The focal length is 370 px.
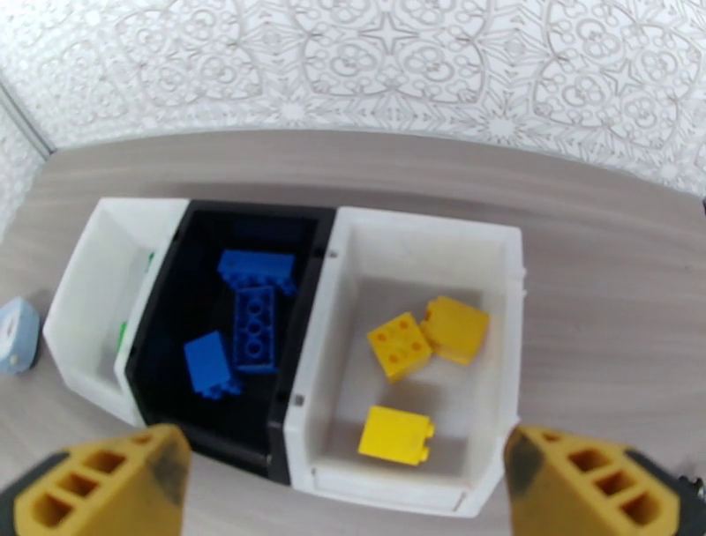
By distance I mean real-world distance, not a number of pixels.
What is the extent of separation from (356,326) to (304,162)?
18.7 cm

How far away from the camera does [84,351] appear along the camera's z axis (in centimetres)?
27.2

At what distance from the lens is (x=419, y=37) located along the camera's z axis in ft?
0.953

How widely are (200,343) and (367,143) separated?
257 mm

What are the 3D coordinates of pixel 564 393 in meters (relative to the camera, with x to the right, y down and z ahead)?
(0.163, 0.094, 0.234)

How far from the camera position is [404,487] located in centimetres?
18.6

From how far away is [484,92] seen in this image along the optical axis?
0.327 metres

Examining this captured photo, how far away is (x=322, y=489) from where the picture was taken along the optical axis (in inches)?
7.77

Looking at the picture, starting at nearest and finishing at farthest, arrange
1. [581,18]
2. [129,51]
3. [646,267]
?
[581,18]
[646,267]
[129,51]

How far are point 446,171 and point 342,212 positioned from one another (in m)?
0.156

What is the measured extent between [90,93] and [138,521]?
1.998 feet

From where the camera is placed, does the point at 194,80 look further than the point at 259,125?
No

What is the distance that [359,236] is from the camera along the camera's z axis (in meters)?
0.246

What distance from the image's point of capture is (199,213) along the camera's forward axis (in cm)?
26.0

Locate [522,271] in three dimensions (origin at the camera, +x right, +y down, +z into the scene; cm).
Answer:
(10.2, 0.1, 20.2)

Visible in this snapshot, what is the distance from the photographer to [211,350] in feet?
0.822

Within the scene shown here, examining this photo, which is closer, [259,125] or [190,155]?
[190,155]

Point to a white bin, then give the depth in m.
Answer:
(424, 256), 0.252 m
